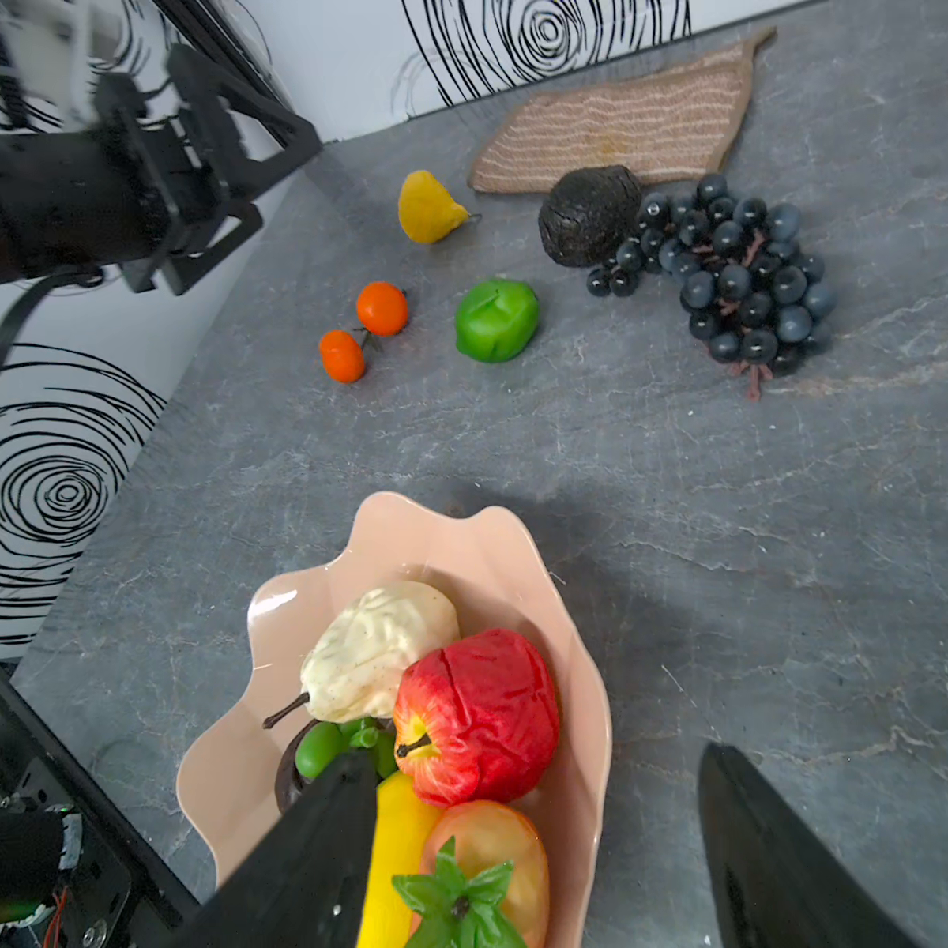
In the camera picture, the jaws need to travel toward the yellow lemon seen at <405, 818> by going down.
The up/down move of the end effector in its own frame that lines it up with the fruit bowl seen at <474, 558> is 9 cm down.
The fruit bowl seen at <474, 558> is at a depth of 30 cm.
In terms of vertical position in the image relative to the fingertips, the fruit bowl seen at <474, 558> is further up.
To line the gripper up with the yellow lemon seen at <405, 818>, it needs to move 5 cm left.
